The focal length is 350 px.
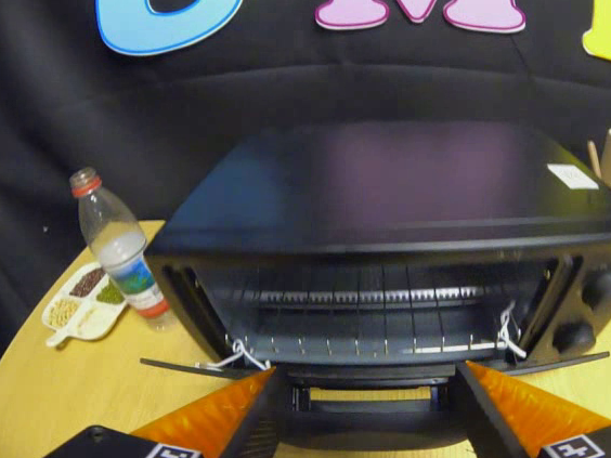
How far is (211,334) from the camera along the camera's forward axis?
248 mm

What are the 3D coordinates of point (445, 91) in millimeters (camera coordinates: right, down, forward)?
(239, -282, 537)

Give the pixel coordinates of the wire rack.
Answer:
[363, 299]

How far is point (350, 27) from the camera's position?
19.02 inches

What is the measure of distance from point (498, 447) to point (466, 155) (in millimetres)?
250

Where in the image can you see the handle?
[368,396]

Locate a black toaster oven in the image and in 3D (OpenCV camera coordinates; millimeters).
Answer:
[406,196], at (63, -23, 210)

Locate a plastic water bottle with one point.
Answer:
(117, 250)

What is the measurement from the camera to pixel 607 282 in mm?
153

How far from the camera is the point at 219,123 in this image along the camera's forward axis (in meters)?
0.611

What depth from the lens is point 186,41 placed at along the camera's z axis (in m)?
0.509

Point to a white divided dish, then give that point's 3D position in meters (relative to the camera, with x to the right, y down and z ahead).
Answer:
(83,304), at (-0.344, 0.131, 0.436)

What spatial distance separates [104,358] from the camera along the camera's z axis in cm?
35.1

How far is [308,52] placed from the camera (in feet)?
1.700

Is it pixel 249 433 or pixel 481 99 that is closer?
pixel 249 433

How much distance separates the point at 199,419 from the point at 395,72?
60.3 cm

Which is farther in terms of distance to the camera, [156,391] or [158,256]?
[156,391]

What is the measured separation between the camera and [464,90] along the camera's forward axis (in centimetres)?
53.1

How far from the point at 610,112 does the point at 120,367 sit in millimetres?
1012

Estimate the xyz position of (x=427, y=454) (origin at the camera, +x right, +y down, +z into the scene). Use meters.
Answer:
(0.086, 0.214, 0.214)

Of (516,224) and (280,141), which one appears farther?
(280,141)

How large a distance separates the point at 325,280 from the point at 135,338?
0.856 ft
